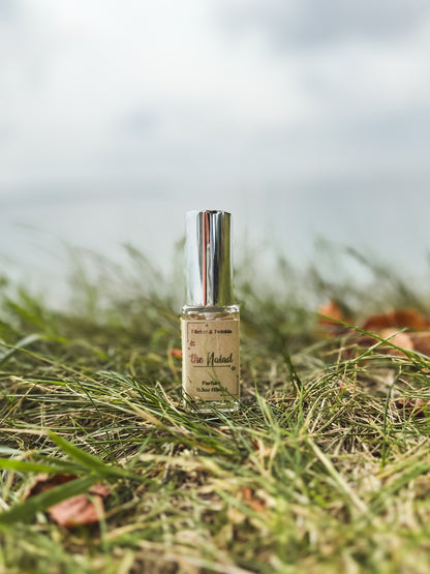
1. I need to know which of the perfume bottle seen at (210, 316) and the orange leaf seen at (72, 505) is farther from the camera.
Probably the perfume bottle.
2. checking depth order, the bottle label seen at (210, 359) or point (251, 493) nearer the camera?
That's point (251, 493).
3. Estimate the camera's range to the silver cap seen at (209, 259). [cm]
About 33.1 cm.
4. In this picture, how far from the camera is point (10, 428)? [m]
0.326 m, roughly.
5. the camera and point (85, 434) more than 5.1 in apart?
yes
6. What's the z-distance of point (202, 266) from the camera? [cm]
I'd say 33.2 cm.
